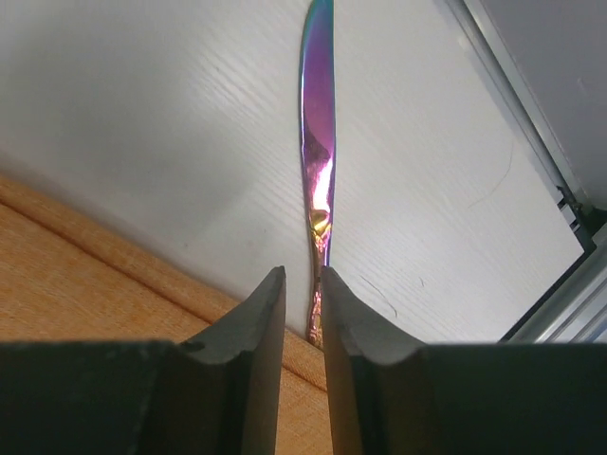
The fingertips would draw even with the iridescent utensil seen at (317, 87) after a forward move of 94 mm.
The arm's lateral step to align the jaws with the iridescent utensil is 8 mm right.
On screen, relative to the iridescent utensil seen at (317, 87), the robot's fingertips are lower.
